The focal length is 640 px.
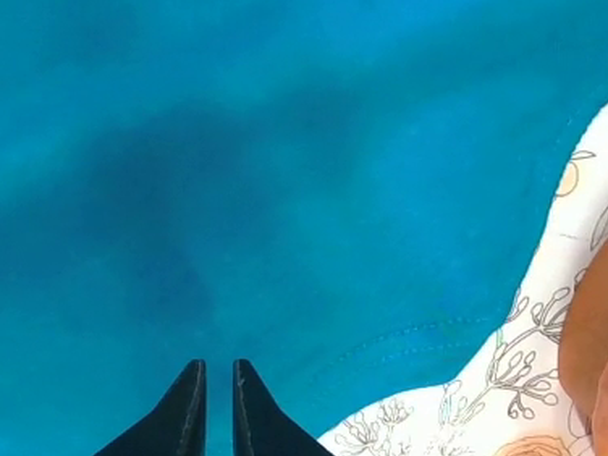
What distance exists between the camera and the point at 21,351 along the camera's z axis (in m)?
0.150

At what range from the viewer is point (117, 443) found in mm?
89

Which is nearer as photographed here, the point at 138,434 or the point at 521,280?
the point at 138,434

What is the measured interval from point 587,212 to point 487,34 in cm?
6.4

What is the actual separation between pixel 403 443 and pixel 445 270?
0.195 ft

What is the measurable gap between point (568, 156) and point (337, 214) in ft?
0.217

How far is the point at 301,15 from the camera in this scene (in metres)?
0.145

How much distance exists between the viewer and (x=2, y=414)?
0.153 meters

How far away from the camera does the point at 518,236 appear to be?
0.610 ft

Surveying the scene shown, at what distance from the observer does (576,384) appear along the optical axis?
20.0 cm

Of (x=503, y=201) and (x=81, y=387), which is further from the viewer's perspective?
(x=503, y=201)

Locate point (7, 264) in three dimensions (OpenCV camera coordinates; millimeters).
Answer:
(-70, 8, 142)

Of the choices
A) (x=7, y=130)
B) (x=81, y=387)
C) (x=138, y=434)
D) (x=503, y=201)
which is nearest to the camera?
(x=138, y=434)

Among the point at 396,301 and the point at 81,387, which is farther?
the point at 396,301

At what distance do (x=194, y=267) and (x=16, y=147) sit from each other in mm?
50

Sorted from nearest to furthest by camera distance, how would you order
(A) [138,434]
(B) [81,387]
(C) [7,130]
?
(A) [138,434]
(C) [7,130]
(B) [81,387]

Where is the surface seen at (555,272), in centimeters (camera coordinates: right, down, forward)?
(7.3, 1.3, 19.5)

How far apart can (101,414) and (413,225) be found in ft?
0.319

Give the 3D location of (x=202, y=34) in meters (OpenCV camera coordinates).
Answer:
(-0.022, -0.042, 0.140)

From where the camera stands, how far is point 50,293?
5.79 inches

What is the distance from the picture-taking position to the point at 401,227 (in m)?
0.172

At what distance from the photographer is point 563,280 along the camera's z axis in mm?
197

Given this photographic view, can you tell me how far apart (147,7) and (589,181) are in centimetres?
12.7
